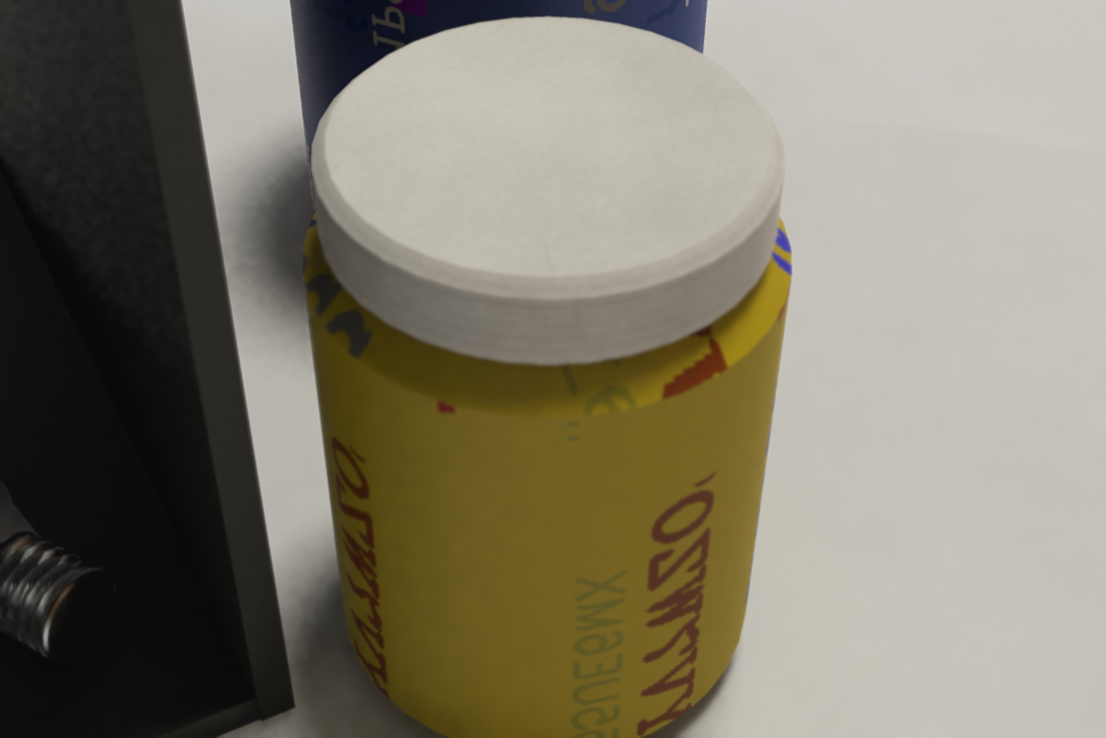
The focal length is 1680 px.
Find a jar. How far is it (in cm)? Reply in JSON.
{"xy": [546, 371], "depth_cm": 22.1}
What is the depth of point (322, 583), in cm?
30.7
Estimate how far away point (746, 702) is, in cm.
28.9
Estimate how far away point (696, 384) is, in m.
0.23
